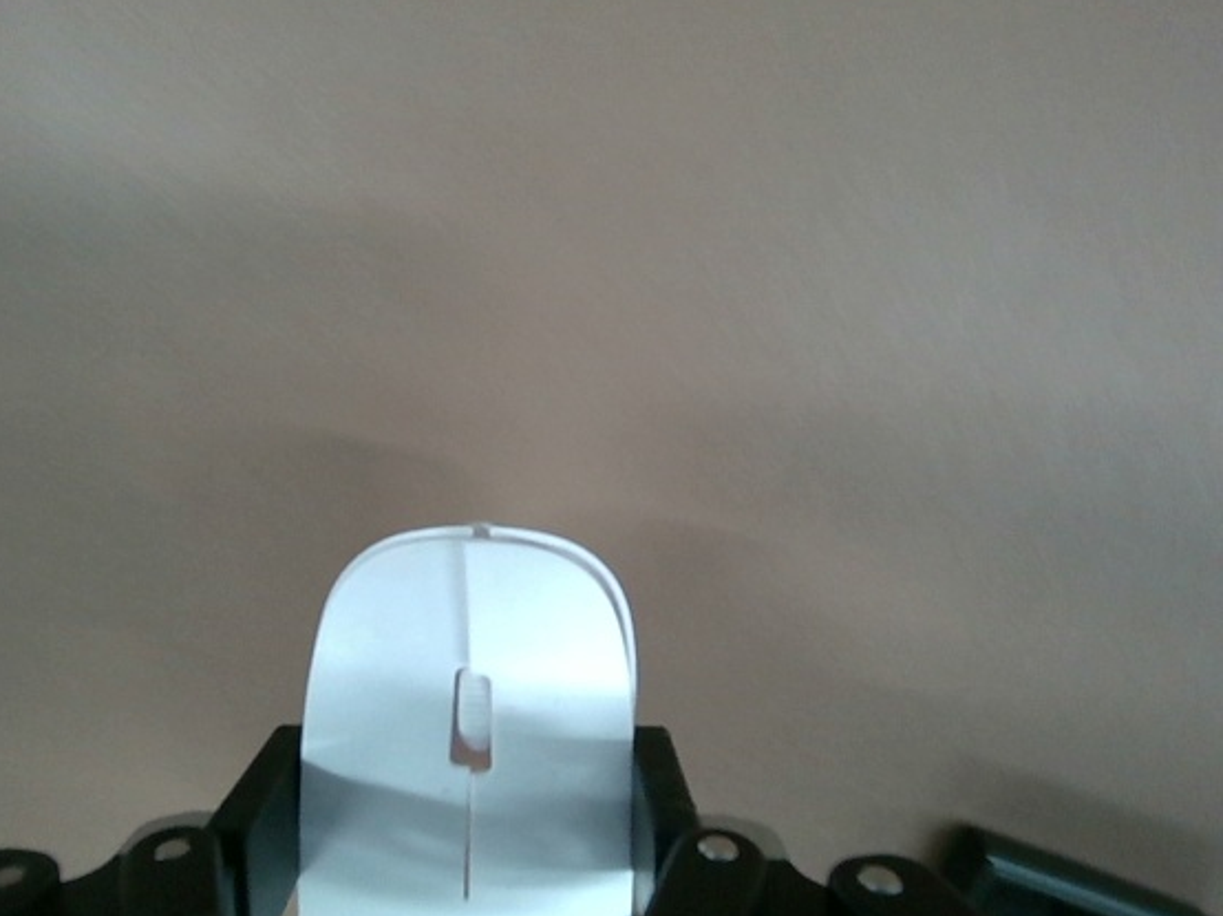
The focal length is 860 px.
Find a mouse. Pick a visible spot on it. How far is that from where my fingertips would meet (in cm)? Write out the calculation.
Where the fingertips would meet: pixel (469, 798), depth ≈ 16.4 cm
Mouse: pixel (469, 687), depth ≈ 13.6 cm
Forward = object depth − fingertip depth = 13.6 − 16.4 = -2.8 cm
Right of the fingertips ≈ 0.2 cm
Down from the fingertips ≈ -2.8 cm
Total distance = √(forward² + right² + down²) = √((-2.8)² + 0.2² + (-2.8)²) = 4.0 cm
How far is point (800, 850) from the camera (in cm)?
23.0
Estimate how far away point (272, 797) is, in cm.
13.2
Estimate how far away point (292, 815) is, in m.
0.141
